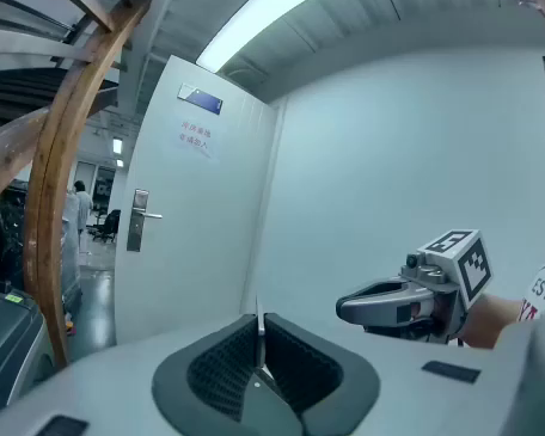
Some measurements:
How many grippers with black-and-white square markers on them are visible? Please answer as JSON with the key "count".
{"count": 1}
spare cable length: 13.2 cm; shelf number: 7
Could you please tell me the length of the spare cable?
13.2 cm
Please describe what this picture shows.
A wide-angle view past dark gripper jaws shows a white surface, a second hand-held gripper with black-and-white markers on the right, an open white door, and a curved wooden piece on the left.
Report the depth value at the point at (230, 307). In mm, please. A rough figure will do. Reply in plain English.
1197 millimetres from the camera.
Distance of the point at (259, 335) relative to the point at (188, 220)? In mm, please. A rough figure will do. Reply in plain English.
1015 millimetres
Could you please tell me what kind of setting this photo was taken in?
It looks like an indoor workspace or office with white walls and an open door.
Depth reading at the point at (188, 220)? In mm, please. A rough figure will do. Reply in plain English.
Roughly 983 millimetres from the viewpoint.
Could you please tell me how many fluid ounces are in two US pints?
32 US fluid ounces
